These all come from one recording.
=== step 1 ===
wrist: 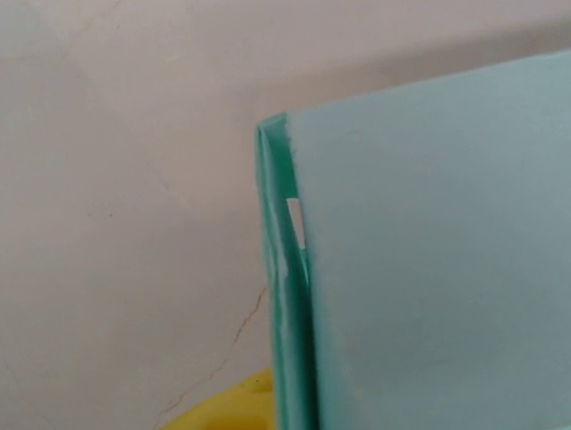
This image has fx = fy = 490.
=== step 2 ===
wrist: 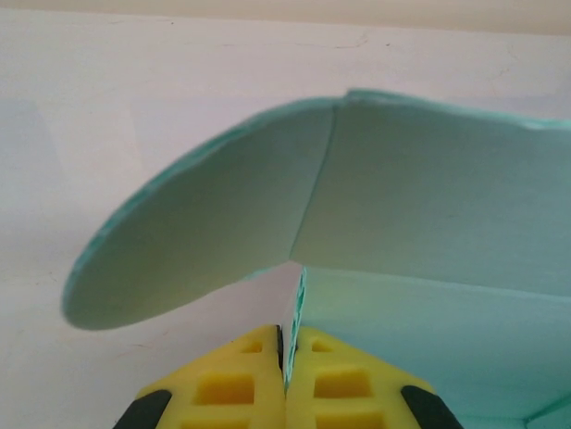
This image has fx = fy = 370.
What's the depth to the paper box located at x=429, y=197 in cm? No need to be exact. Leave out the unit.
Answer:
7
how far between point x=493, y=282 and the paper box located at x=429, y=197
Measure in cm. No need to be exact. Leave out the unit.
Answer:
4
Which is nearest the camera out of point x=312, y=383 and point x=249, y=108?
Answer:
point x=312, y=383
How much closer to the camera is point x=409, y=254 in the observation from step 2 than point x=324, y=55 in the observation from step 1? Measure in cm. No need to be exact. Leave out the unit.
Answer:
10
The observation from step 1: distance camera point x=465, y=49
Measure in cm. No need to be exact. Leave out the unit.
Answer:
18
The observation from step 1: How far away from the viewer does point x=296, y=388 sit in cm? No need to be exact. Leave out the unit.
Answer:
8
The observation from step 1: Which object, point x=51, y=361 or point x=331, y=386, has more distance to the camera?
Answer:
point x=51, y=361
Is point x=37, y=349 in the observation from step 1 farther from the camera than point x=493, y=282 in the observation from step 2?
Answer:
Yes
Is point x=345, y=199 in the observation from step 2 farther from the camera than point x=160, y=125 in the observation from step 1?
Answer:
No
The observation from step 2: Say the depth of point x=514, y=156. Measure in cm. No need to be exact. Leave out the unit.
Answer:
6
